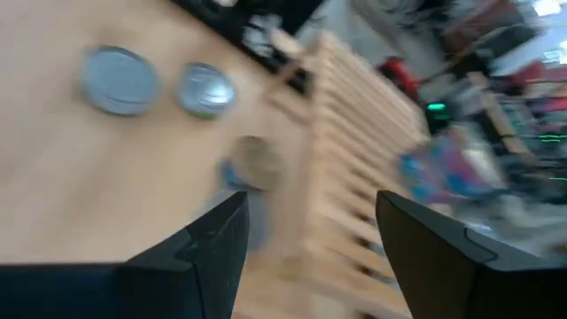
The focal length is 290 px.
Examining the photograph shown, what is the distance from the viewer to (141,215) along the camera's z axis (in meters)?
0.316

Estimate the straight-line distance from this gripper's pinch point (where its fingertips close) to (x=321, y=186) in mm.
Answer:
159

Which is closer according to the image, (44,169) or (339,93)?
(44,169)

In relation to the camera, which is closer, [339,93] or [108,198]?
[108,198]

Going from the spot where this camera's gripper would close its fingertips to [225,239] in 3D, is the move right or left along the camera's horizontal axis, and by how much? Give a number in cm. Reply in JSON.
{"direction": "left", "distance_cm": 2.6}

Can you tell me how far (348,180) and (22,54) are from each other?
1.260 ft

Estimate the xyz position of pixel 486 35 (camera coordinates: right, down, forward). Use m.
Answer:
(2.306, -1.388, 3.215)

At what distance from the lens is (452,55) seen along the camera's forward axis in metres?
3.467

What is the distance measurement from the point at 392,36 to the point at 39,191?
13.011 feet

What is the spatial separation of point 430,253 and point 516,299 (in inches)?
0.94

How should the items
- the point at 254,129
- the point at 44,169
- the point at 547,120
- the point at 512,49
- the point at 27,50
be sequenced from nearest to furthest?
the point at 44,169 → the point at 27,50 → the point at 254,129 → the point at 547,120 → the point at 512,49

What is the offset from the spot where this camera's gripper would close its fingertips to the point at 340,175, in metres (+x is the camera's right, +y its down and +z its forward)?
(0.048, -0.002, 0.185)

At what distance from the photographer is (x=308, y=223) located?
23.7 centimetres

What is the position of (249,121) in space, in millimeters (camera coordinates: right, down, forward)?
(-59, -64, 499)

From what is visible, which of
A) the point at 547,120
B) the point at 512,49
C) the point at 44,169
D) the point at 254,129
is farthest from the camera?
the point at 512,49

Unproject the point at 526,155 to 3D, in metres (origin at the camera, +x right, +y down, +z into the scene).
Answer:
(2.379, -0.029, 2.774)

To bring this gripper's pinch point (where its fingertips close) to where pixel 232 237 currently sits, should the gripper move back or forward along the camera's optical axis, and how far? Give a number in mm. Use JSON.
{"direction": "back", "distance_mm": 26}

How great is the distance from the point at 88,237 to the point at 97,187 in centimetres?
5.3

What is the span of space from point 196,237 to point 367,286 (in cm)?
21.4

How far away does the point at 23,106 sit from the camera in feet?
0.962

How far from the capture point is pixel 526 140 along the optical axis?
2.803 m

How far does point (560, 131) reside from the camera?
2694mm

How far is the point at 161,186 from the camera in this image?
346mm

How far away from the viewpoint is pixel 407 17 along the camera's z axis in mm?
3695

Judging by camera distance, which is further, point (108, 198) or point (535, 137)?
point (535, 137)

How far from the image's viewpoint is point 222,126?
45.5cm

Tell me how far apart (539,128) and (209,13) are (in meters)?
3.465
